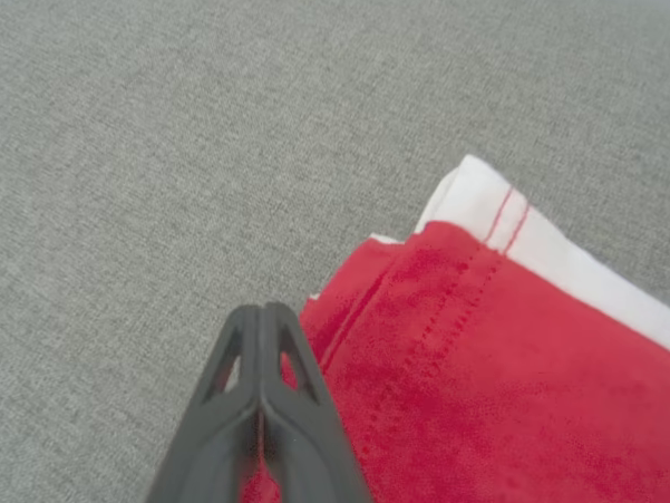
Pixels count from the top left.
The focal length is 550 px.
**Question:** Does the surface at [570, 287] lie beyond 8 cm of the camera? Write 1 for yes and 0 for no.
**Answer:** 1

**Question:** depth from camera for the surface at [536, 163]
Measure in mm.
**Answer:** Its depth is about 174 mm.

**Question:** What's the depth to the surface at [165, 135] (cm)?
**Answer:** Estimated at 18 cm.

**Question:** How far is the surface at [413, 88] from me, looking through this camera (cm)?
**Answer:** 19 cm.

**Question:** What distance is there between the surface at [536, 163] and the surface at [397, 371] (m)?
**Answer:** It comes to 0.08 m.

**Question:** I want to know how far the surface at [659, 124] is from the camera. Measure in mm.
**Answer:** Depth: 184 mm.

